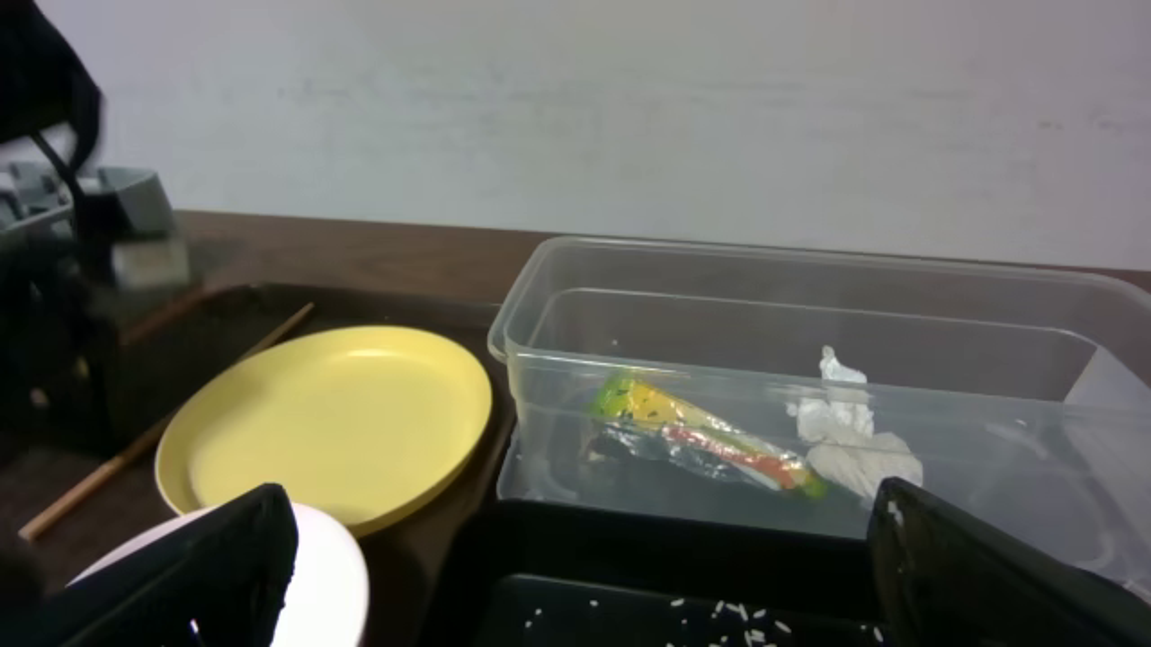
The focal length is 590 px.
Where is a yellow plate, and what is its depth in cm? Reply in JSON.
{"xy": [346, 416], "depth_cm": 36.5}
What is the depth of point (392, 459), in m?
0.331
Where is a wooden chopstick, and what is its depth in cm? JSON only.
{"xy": [94, 482], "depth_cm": 31.9}
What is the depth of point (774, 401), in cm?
25.2
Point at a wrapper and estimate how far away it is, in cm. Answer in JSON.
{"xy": [657, 423], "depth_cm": 27.7}
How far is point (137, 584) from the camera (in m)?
0.066
